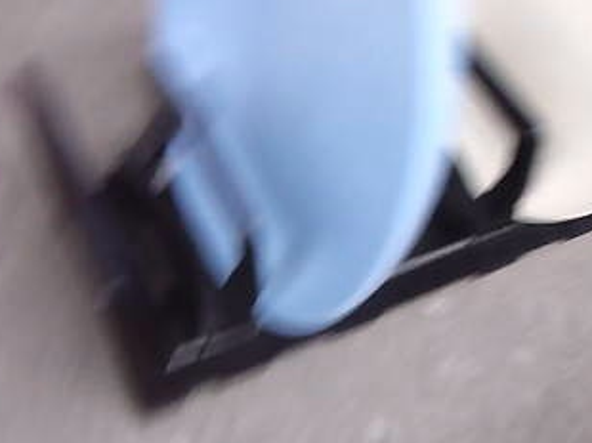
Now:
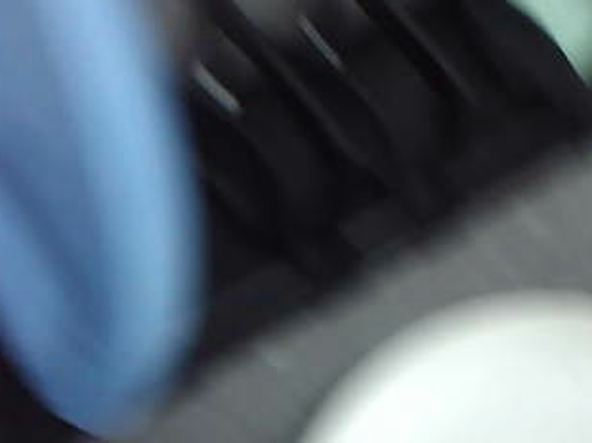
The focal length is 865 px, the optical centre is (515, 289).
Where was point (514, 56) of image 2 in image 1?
out of view
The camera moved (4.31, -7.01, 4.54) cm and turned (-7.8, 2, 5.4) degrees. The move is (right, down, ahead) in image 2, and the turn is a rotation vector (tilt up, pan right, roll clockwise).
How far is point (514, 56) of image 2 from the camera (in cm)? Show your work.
Match in image 1: out of view, so can't triangulate
Estimated depth: about 39.1 cm
